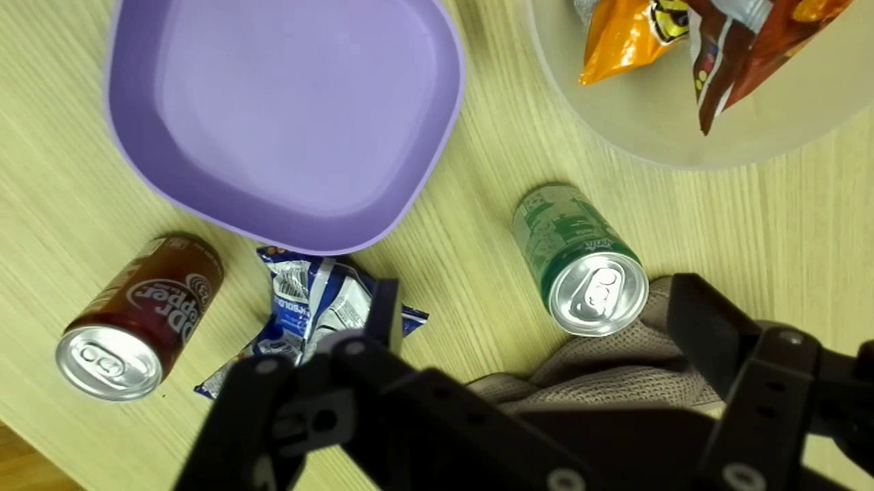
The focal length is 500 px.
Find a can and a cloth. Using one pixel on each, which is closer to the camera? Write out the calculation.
Can: pixel (563, 238), depth ≈ 27.6 cm
Cloth: pixel (615, 378), depth ≈ 36.4 cm
Comparison: 27.6 < 36.4
Closer: can
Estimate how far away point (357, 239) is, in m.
0.332
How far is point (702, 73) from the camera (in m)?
0.253
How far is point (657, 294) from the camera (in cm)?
37.7
